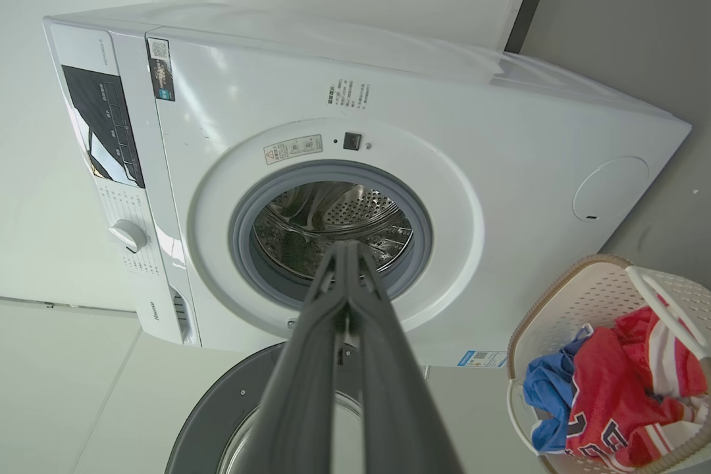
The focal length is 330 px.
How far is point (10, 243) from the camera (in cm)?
115.8
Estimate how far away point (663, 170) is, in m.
0.485
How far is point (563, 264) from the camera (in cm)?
56.9
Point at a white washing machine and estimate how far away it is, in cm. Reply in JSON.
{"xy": [288, 132], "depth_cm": 42.7}
